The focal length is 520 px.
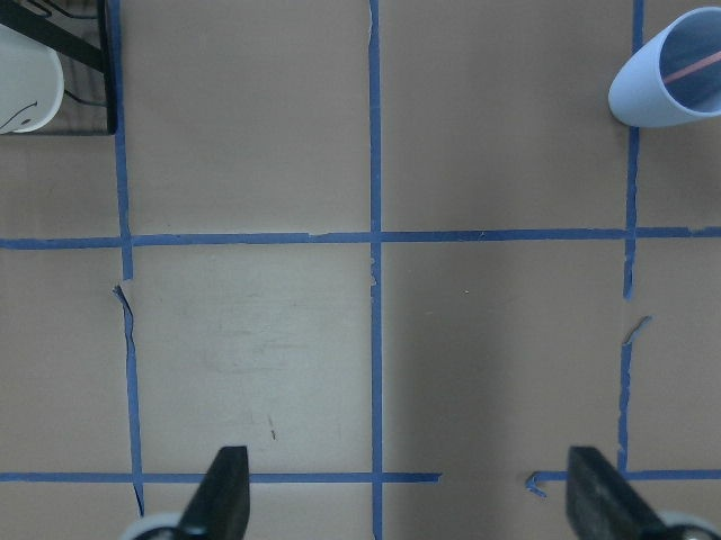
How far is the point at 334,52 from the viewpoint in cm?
48.4

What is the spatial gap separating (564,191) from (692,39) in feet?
0.503

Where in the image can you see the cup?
[668,88]

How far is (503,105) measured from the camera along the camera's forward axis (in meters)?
0.486

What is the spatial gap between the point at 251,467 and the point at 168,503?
0.094m

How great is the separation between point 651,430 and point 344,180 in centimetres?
38.7

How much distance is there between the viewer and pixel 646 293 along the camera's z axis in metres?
0.499

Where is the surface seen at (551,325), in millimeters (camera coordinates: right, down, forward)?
(181, 52, 504)

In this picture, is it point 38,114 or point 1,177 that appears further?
point 1,177

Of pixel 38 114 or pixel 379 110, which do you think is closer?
pixel 38 114

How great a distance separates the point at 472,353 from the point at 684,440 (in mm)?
226

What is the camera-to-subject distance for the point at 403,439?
1.697 ft

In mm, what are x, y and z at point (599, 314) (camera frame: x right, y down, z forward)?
(227, 41, 502)

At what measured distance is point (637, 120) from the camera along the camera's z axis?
0.457m

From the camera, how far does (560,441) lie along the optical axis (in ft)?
1.686

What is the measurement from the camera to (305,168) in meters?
0.494

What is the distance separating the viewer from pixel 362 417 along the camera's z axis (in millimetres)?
516

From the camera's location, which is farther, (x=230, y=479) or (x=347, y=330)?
(x=347, y=330)
